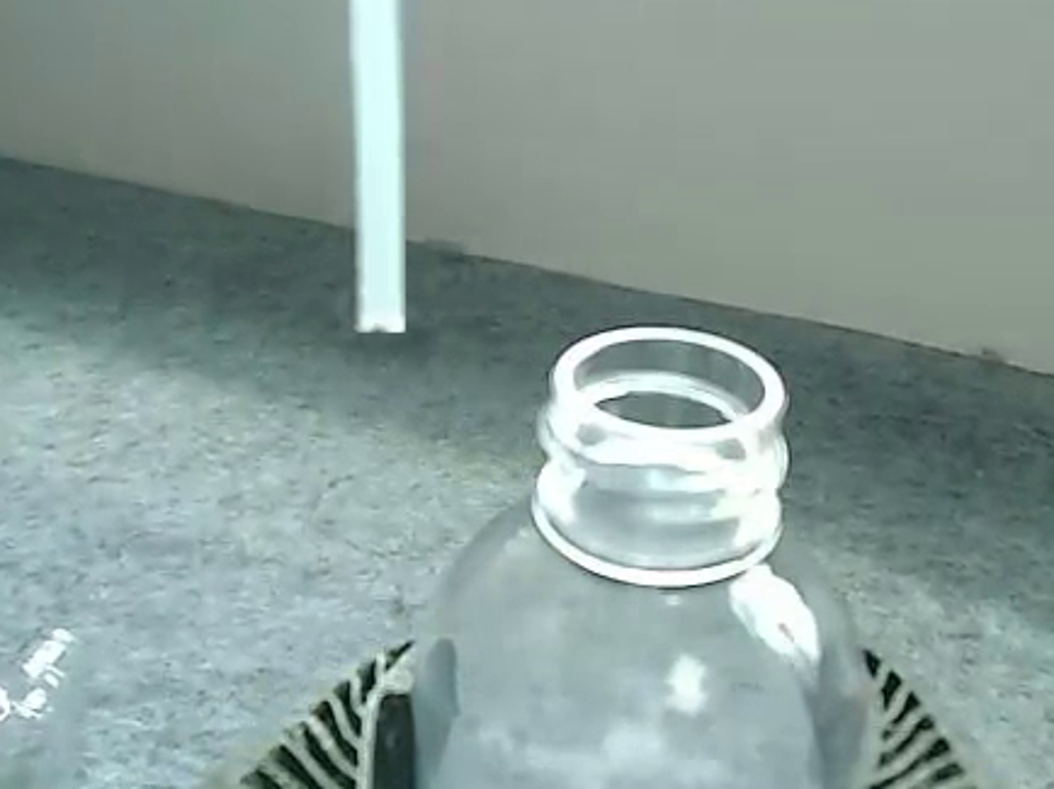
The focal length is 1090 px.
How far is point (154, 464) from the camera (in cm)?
36.6
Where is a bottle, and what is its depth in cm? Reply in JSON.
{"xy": [644, 702], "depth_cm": 9.4}
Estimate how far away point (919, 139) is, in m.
0.422
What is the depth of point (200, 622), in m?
0.303
